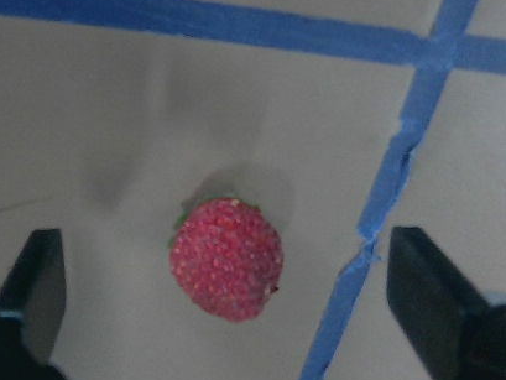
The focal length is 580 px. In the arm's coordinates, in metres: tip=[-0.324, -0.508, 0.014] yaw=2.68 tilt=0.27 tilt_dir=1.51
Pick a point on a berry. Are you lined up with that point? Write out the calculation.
Berry: at (227, 258)
Spot straight below the gripper: (224, 249)
Error right in the image ≈ 0.000 m
Error up in the image ≈ 0.005 m
Image right, in the arm's axes = (cos(yaw), sin(yaw)) = (cos(2.68), sin(2.68)) = (-0.895, 0.445)
Image up, in the arm's axes = (-sin(yaw), cos(yaw)) = (-0.445, -0.895)
Move = error right · image right + error up · image up = 0.000 · (-0.895, 0.445) + 0.005 · (-0.445, -0.895) = (-0.002, -0.004) m
New position = tip + move = (-0.324, -0.508) + (-0.002, -0.004) = (-0.326, -0.512) m
Length of the move = √((-0.002)² + (-0.004)²) = 0.004 m
Lined up (within 0.02 m)? 0.004 < 0.02, so yes
